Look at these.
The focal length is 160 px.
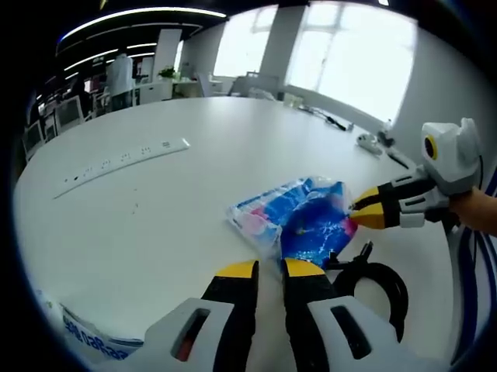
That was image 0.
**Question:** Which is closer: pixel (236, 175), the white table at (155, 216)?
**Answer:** the white table at (155, 216)

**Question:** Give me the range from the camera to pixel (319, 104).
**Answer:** 78.0 inches

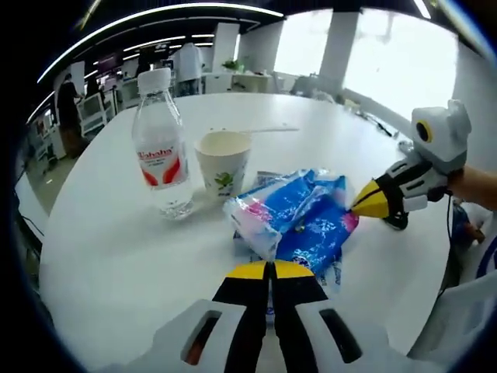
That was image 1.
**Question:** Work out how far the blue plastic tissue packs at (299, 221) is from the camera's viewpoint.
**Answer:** 6.0 inches

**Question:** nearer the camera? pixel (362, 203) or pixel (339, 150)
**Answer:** pixel (362, 203)

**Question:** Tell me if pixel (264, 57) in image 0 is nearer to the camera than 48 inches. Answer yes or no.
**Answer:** no

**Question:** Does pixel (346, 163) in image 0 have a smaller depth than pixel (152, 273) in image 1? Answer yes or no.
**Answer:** no

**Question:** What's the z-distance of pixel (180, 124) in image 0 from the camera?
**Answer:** 14.3 inches

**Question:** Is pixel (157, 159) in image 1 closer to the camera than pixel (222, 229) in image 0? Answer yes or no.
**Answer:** yes

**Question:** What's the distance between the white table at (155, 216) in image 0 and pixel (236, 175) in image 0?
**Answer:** 4.9 inches

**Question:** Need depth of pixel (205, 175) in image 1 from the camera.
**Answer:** 7.7 inches

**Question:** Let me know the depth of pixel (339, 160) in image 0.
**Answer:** 15.1 inches

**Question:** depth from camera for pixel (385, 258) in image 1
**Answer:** 7.4 inches

